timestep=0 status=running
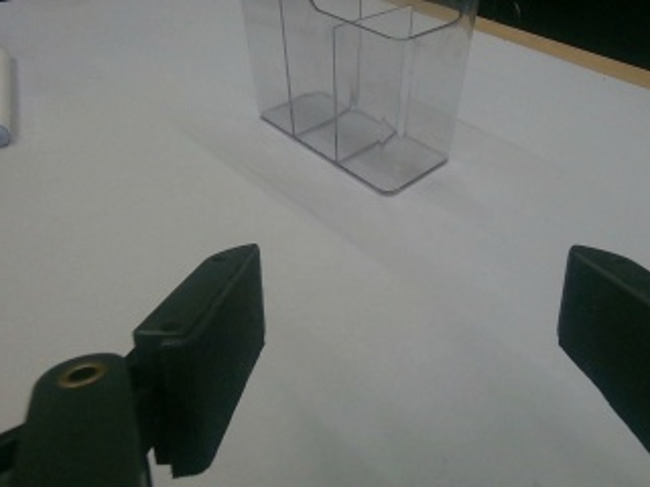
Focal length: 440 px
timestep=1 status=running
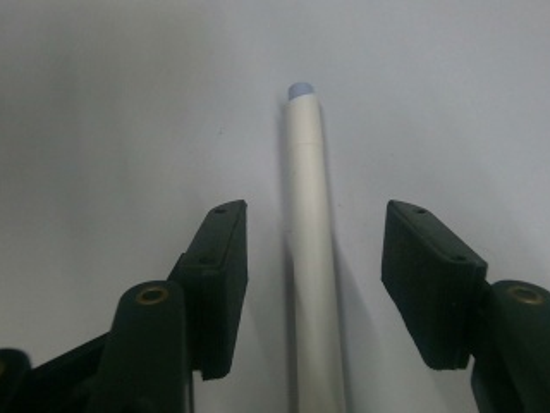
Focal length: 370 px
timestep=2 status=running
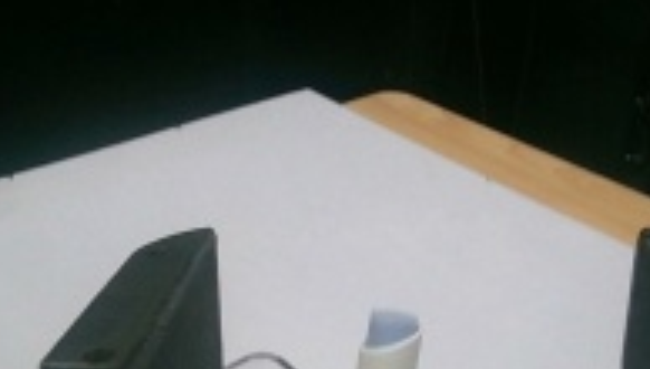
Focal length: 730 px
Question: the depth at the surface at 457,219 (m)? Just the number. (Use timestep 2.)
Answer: 0.451

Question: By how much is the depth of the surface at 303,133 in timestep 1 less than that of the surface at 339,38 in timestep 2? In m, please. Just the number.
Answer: 1.123

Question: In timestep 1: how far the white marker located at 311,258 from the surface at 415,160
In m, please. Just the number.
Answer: 0.060

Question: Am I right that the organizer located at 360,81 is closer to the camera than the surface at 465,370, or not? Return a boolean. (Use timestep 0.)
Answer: False

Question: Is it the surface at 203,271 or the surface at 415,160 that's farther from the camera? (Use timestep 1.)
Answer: surface at 415,160

